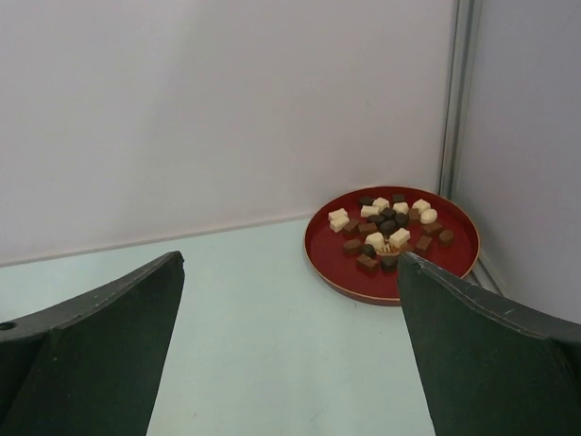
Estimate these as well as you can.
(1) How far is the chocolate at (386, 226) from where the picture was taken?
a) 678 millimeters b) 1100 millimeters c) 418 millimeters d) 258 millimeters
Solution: a)
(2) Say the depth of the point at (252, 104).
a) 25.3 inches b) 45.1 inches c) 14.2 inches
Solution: a)
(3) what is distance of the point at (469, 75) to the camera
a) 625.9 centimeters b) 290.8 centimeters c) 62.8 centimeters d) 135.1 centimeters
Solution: c)
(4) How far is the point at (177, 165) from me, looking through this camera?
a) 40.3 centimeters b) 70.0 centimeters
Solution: b)
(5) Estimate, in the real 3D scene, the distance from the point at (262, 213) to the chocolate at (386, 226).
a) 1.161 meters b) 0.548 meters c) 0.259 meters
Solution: c)
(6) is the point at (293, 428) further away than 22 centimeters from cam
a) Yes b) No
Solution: a)
